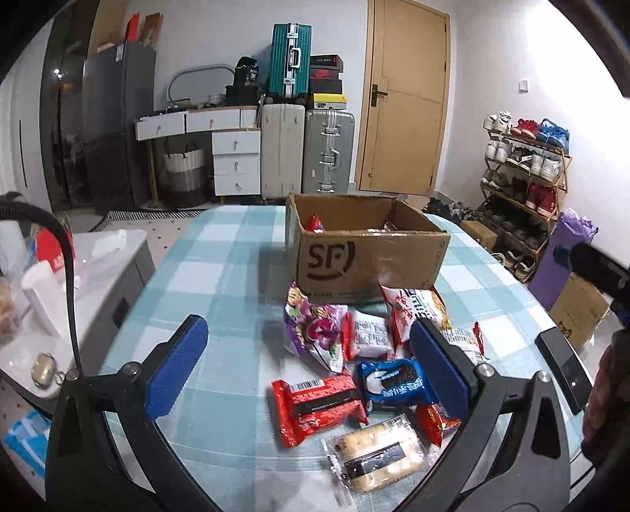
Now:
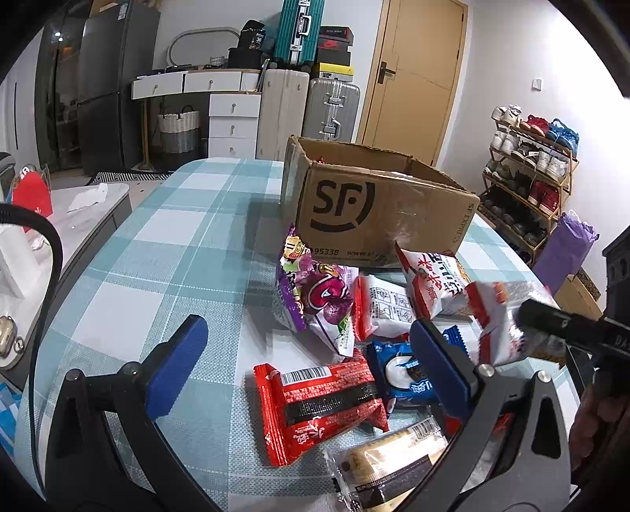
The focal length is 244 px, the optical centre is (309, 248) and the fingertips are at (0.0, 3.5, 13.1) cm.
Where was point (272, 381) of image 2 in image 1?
[284, 391]
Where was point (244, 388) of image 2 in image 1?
[265, 397]
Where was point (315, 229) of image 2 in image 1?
[311, 279]
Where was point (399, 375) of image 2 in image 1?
[374, 385]
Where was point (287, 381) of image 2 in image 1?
[294, 389]
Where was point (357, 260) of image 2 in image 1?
[347, 298]
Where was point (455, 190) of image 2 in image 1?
[426, 234]
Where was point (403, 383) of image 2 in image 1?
[377, 390]
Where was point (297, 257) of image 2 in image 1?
[298, 304]
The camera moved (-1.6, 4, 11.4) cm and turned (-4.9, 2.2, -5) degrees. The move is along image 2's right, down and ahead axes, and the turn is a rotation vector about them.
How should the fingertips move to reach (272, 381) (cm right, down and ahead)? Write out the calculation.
Same point in image 1: (284, 391)
Lens distortion: too large to triangulate
Depth ≈ 14.3 cm
Right of the camera ≈ -2.4 cm
Down from the camera ≈ 8.8 cm
Offset = (right, down, depth) - fingertips = (-2.4, 8.8, 14.3) - (0.0, 3.5, 13.1) = (-2.4, 5.3, 1.2) cm
If I closed now, would that point be between the fingertips? no
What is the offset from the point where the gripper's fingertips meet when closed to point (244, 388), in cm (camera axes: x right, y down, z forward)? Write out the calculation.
Same point in image 1: (265, 397)
Lens distortion: too large to triangulate
Depth ≈ 15.6 cm
Right of the camera ≈ -4.8 cm
Down from the camera ≈ 10.4 cm
Offset = (right, down, depth) - fingertips = (-4.8, 10.4, 15.6) - (0.0, 3.5, 13.1) = (-4.8, 6.9, 2.5) cm
If I closed now, would that point be between the fingertips? no
